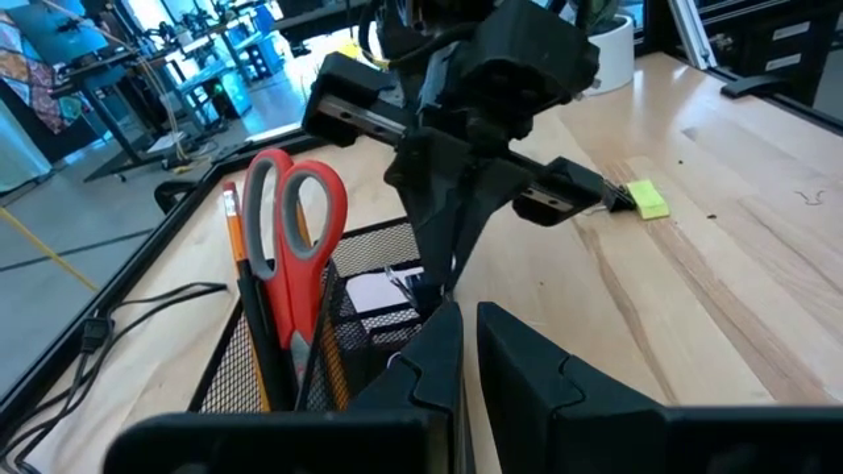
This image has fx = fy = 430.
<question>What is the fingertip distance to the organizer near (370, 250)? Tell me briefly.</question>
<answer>30.6 cm from the fingertips.</answer>
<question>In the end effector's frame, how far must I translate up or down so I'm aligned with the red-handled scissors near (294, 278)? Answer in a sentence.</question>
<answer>It's 3.3 cm down in the gripper's frame.</answer>
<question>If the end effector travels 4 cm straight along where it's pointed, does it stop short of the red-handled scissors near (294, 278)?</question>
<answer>Yes</answer>
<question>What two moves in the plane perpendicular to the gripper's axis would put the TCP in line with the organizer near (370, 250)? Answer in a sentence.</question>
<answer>Go 6.3 cm left and 9.3 cm down.</answer>
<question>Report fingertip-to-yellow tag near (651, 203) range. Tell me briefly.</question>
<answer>29.8 cm.</answer>
